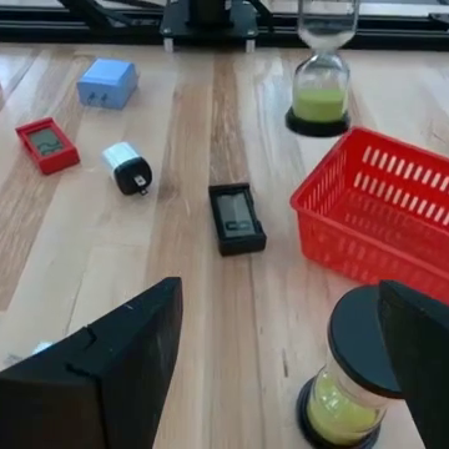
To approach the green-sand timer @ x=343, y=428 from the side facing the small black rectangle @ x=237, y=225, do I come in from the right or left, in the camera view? left
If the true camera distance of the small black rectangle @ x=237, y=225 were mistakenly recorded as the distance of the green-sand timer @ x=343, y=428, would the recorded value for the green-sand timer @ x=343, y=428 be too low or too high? too high
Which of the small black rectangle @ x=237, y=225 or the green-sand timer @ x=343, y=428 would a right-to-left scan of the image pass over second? the small black rectangle
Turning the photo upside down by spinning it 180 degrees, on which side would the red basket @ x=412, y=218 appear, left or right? left
